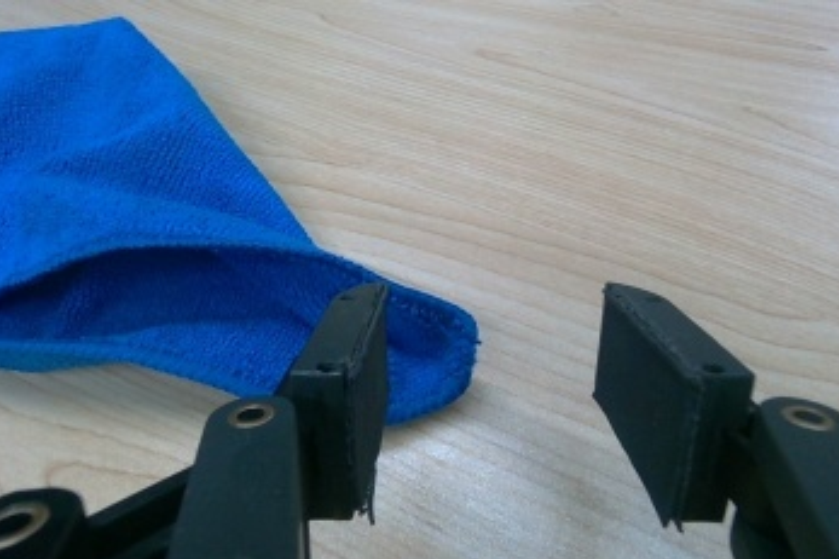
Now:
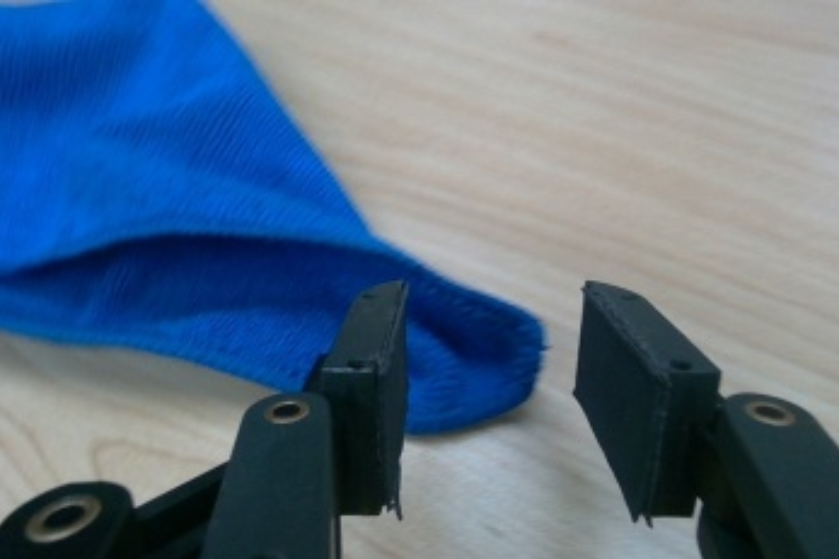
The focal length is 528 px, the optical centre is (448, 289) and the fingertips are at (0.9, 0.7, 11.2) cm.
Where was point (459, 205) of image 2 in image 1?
[400, 218]
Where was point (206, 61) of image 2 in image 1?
[150, 92]
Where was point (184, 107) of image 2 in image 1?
[129, 138]
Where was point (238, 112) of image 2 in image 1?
[182, 140]
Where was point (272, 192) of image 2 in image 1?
[218, 212]
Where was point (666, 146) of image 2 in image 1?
[596, 152]
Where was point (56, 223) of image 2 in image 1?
[9, 253]
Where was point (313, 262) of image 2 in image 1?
[258, 274]
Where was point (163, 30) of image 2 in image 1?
[105, 64]
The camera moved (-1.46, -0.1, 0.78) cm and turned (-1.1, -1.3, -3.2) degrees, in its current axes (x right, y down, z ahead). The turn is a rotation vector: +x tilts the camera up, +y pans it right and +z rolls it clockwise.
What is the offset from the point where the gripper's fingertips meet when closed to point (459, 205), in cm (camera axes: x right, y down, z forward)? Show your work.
Match in image 1: (400, 218)
Lens distortion: small
With the camera's turn undone = (400, 218) rotated by (1.1, 1.3, 3.2) degrees = (416, 206)
Parallax in x = 416 - 459 = -43 px
Pixels from centre = 416 - 448 = -32 px
Depth = (focal length · move right - pixels from centre · move ahead) / parallax = (528 · (-1.46) - (-32) · 0.78) / (-43) = (-770.88 - (-24.96)) / (-43) = -745.92 / (-43) = 17.3 cm
Right of the camera = (x - centre x) · depth / focal length = (459 - 448) · 17.3 / 528 = 0.4 cm
Down from the camera = (y - centre y) · depth / focal length = (205 - 289) · 17.3 / 528 = -2.8 cm
From the fingertips = (right, down, depth) - fingertips = (0.4, -2.8, 17.3) - (0.9, 0.7, 11.2) = (-0.5, -3.5, 6.1) cm
Would the fingertips close on that exact spot? no
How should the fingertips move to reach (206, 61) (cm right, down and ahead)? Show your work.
Match in image 1: (150, 92)
Lens distortion: small
With the camera's turn undone = (150, 92) rotated by (1.1, 1.3, 3.2) degrees = (175, 67)
Parallax in x = 175 - 206 = -31 px
Pixels from centre = 175 - 448 = -273 px
Depth = (focal length · move right - pixels from centre · move ahead) / parallax = (528 · (-1.46) - (-273) · 0.78) / (-31) = (-770.88 - (-212.94)) / (-31) = -557.94 / (-31) = 18.0 cm
Right of the camera = (x - centre x) · depth / focal length = (206 - 448) · 18.0 / 528 = -8.2 cm
Down from the camera = (y - centre y) · depth / focal length = (61 - 289) · 18.0 / 528 = -7.8 cm
From the fingertips = (right, down, depth) - fingertips = (-8.2, -7.8, 18.0) - (0.9, 0.7, 11.2) = (-9.1, -8.5, 6.8) cm
Would the fingertips close on that exact spot? no
